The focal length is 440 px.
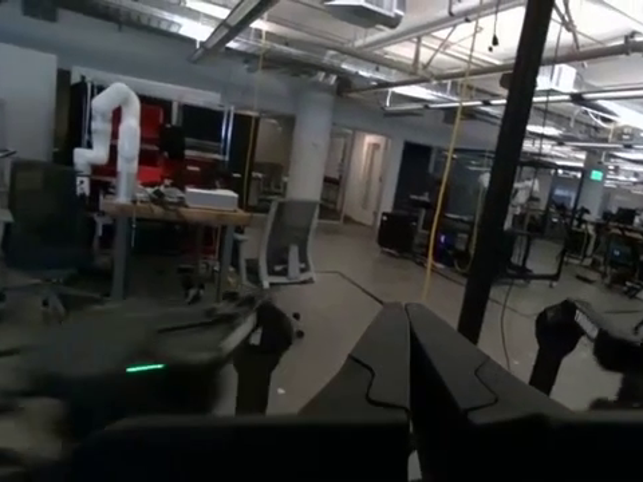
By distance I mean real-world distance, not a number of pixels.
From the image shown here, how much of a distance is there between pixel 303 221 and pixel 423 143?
335.0cm

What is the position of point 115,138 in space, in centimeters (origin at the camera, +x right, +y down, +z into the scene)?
(-111.4, -55.9, 247.8)

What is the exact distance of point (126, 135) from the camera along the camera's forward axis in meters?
2.384

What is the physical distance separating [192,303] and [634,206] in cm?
555.5

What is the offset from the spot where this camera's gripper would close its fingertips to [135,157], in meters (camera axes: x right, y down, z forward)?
(-1.017, -0.473, 2.342)

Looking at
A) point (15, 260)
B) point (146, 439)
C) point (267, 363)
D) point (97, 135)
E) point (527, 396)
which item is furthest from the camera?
point (15, 260)

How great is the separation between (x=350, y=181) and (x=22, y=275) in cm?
396.9

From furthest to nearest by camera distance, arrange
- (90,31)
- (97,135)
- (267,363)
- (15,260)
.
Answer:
(90,31) > (15,260) > (97,135) > (267,363)

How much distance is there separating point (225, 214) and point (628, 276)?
5460mm

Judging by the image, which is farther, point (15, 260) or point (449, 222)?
point (449, 222)

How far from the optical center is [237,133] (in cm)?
456.3

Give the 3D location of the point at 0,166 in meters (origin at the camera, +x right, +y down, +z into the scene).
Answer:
(-2.212, -0.515, 3.218)

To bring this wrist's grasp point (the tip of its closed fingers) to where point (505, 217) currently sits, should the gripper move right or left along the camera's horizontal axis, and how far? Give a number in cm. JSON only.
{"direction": "right", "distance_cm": 29.7}

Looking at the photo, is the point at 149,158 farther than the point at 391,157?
No

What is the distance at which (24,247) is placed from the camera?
127.99 inches

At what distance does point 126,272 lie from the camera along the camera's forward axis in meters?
2.627

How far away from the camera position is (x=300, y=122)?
586.7cm

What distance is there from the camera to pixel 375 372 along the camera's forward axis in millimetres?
68

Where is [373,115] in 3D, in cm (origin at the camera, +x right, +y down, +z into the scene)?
(73.2, -175.9, 606.3)

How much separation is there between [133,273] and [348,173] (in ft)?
11.752

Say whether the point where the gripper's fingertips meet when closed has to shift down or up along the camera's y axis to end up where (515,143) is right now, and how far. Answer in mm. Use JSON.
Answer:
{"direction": "up", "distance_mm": 184}

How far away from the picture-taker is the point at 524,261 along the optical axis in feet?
18.613

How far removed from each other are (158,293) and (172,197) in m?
0.816

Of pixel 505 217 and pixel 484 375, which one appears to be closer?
pixel 484 375

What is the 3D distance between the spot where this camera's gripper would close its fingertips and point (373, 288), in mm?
4959

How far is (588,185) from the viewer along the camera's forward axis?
5489mm

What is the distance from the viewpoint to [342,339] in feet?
11.767
